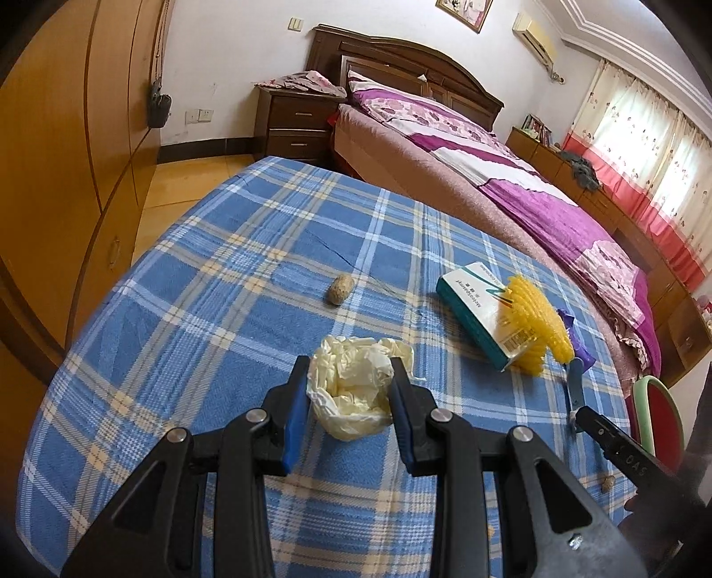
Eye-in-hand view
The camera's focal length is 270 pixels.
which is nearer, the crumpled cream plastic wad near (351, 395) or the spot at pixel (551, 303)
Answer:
crumpled cream plastic wad near (351, 395)
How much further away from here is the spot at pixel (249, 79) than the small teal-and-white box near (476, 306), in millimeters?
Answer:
1010
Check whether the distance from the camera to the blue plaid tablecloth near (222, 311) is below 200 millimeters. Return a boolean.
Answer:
True
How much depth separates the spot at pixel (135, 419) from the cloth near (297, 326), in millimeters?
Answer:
72
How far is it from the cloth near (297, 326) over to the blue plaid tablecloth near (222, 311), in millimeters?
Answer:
50
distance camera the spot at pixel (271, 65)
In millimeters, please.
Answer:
1188
